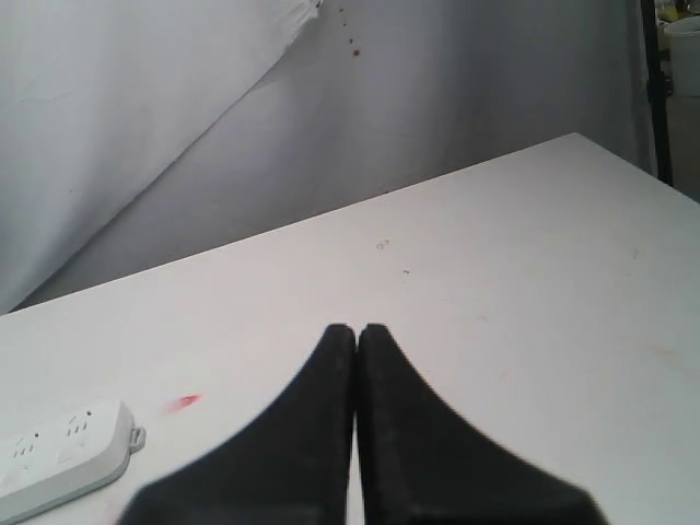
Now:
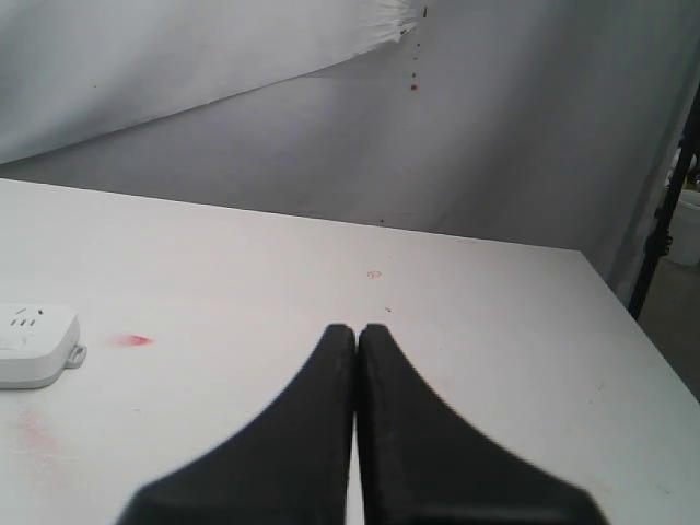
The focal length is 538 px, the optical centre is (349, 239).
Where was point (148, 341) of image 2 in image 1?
[196, 398]
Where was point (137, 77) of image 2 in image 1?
[104, 164]
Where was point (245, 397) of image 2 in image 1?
hidden
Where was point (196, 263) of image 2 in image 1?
[218, 307]
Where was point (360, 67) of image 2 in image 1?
[295, 58]
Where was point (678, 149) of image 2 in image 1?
out of view
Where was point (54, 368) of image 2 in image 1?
[119, 457]
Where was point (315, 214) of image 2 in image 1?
[321, 212]
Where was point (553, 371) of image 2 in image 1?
[583, 260]
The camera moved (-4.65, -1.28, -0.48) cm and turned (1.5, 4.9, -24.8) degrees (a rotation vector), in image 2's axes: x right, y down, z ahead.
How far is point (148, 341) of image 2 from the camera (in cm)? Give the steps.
In image 1: (196, 398)
Lens distortion: small
With the camera's turn undone = (196, 398) rotated by (-1.5, -4.9, 24.8) degrees = (87, 326)
Disparity in x = 87 - 148 = -61 px
Pixels from centre = 87 - 349 = -262 px
Depth = (focal length × move right - pixels from centre × move ahead) / disparity = (538 × (-4.65) - (-262) × (-0.48)) / (-61) = (-2501.7 - 125.76) / (-61) = -2627.46 / (-61) = 43.1 cm
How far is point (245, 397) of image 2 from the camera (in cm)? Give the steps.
In image 1: hidden, so can't triangulate
Estimated depth ≈ 39.0 cm
